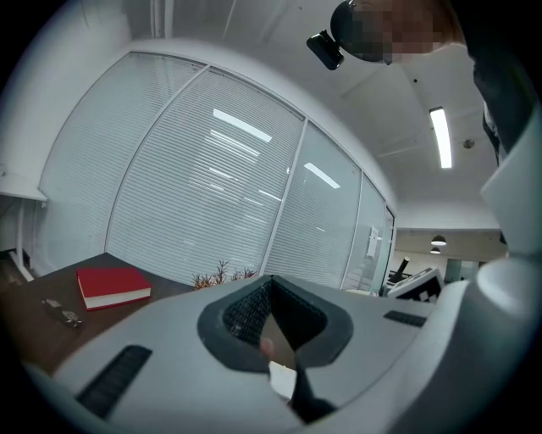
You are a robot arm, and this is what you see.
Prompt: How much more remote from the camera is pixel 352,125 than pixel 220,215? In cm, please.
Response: Depth difference is 72.8 cm.

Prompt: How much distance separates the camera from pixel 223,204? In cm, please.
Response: Maybe 76.3 cm.

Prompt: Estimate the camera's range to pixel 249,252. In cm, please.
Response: Maybe 83.2 cm.

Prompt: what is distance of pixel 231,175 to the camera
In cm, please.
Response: Roughly 78.1 cm from the viewpoint.

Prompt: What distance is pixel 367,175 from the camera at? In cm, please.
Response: I'd say 152.9 cm.

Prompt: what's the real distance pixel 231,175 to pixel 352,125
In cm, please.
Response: Best guess: 195.1 cm.

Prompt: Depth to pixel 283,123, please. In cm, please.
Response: About 95.5 cm.

